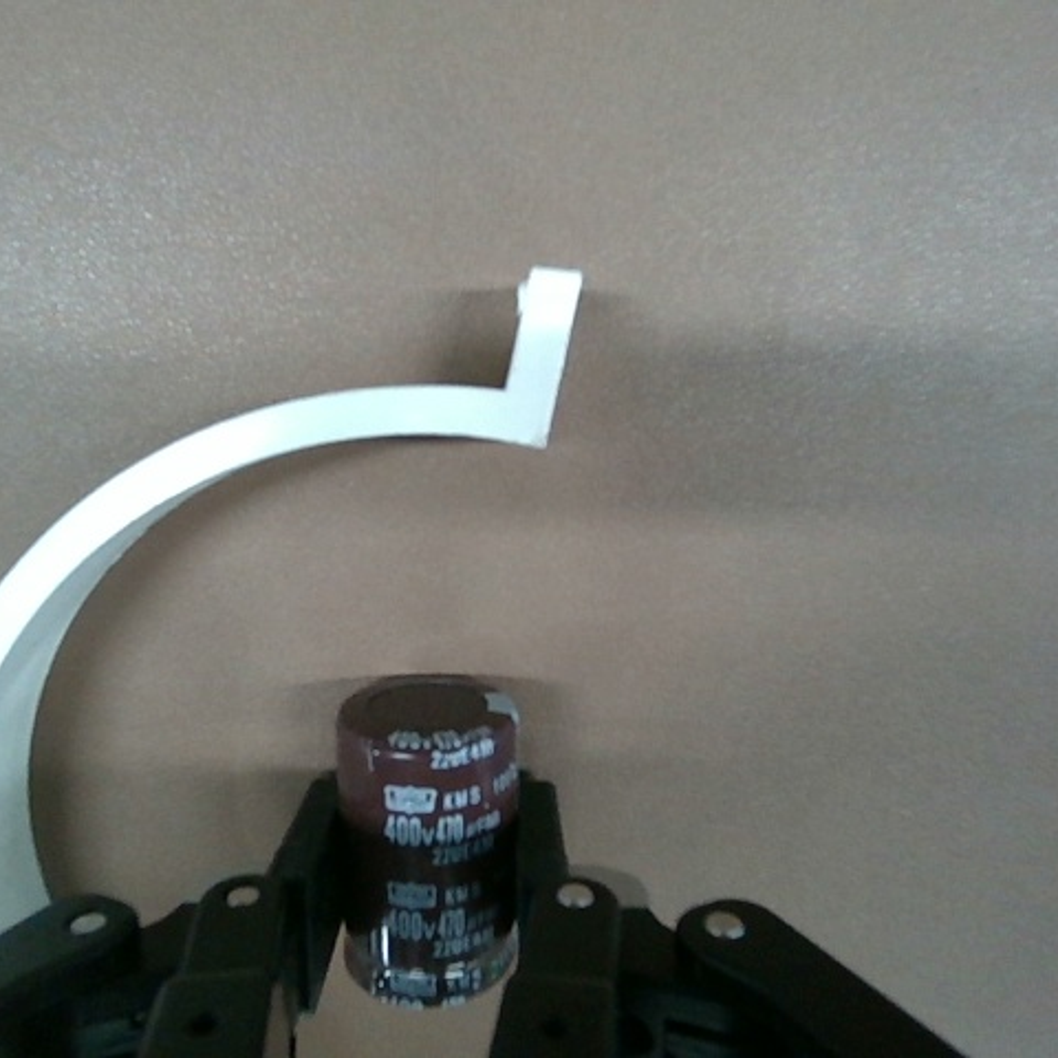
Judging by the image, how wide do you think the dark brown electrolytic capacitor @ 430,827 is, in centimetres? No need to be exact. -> ~3 centimetres
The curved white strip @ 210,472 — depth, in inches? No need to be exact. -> ~5 inches
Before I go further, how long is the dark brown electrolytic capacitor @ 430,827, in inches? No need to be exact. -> ~2 inches
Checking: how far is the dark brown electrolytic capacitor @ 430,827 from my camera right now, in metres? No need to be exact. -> ~0.13 metres
